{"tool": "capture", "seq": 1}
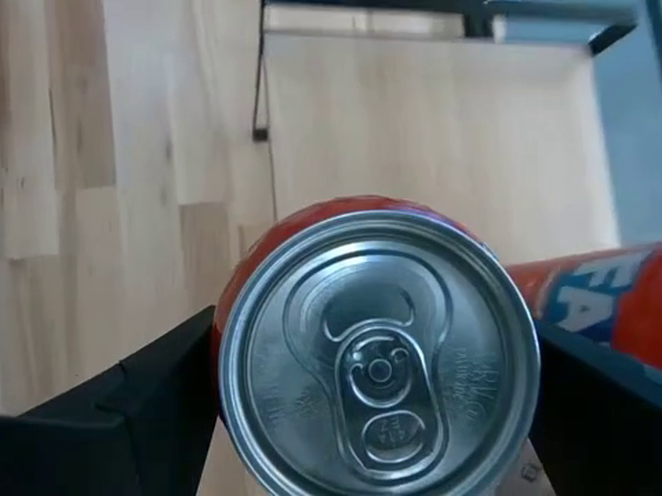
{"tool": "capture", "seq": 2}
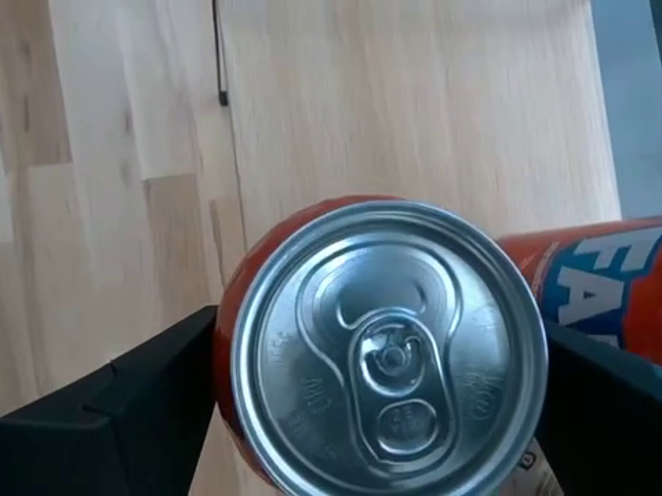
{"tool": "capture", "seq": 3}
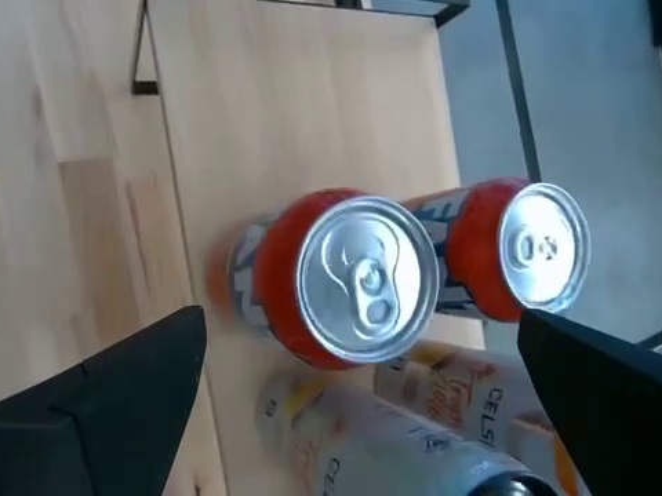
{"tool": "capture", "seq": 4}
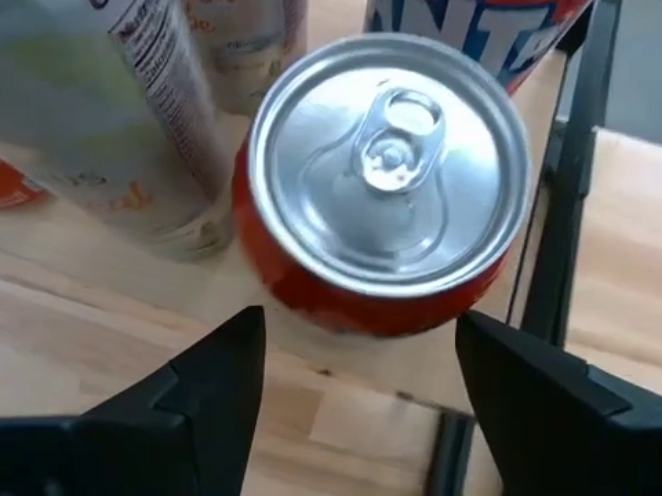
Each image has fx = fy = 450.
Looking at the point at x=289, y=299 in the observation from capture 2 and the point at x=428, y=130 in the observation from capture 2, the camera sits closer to the point at x=289, y=299 in the observation from capture 2.
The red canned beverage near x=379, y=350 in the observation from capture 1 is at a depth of 0.08 m.
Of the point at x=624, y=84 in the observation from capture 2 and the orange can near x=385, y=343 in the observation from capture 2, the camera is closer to the orange can near x=385, y=343 in the observation from capture 2.
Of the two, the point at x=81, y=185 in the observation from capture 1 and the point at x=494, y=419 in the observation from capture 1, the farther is the point at x=81, y=185 in the observation from capture 1.
